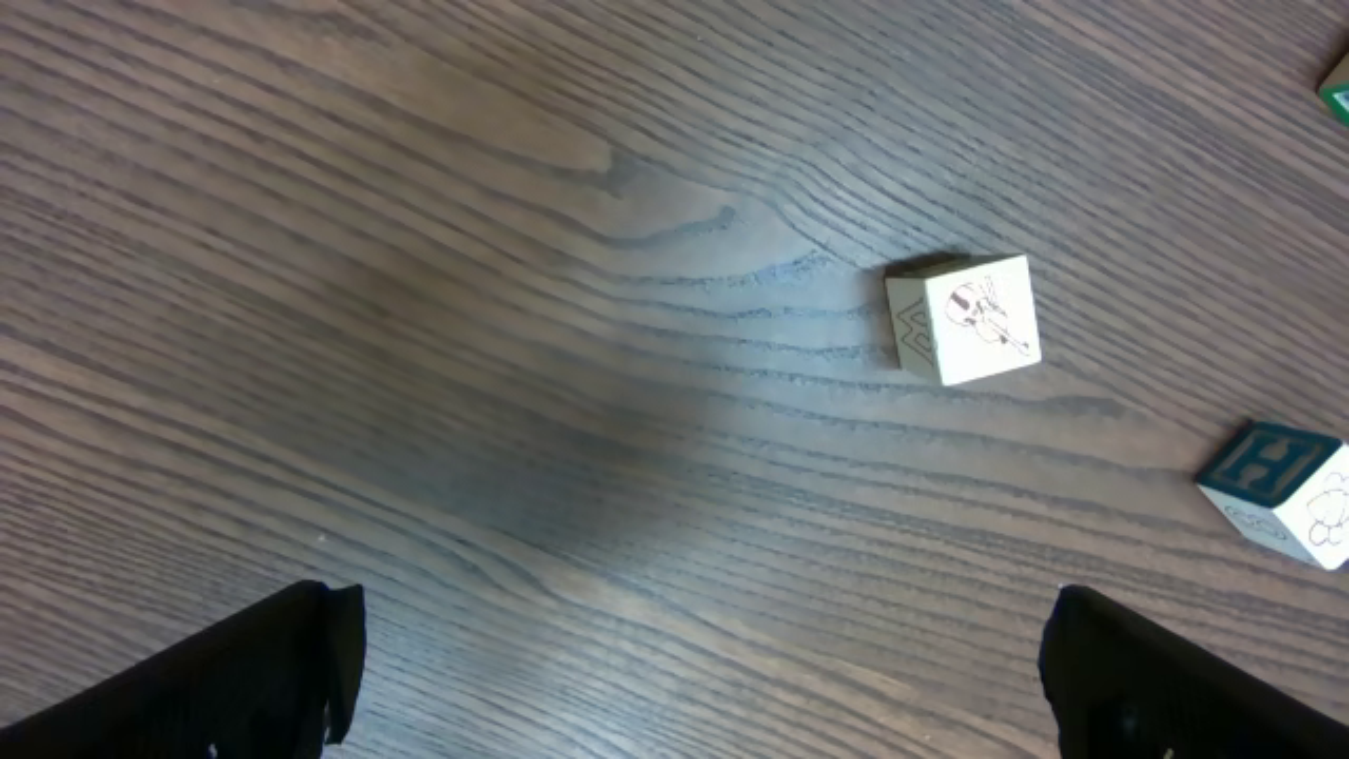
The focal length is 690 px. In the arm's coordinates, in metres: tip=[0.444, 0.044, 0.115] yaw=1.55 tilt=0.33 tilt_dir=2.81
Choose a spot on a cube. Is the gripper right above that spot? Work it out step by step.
Cube: pixel (1272, 481)
Where the gripper would land: (634, 435)
Gap right in the picture ≈ 0.203 m
Gap up in the picture ≈ -0.014 m
Picture right, in the arm's axes = (cos(yaw), sin(yaw)) = (cos(1.55), sin(1.55)) = (0.021, 1.000)
Picture up, in the arm's axes = (-sin(yaw), cos(yaw)) = (-1.000, 0.021)
Move = gap right * picture right + gap up * picture up = 0.203 * (0.021, 1.000) + (-0.014) * (-1.000, 0.021) = (0.018, 0.203) m
New position = tip + move = (0.444, 0.044) + (0.018, 0.203) = (0.462, 0.247) m
Distance to move = sqrt(0.018^2 + 0.203^2) = 0.204 m
Lined up (within 0.02 m)? 0.204 >= 0.02, so no
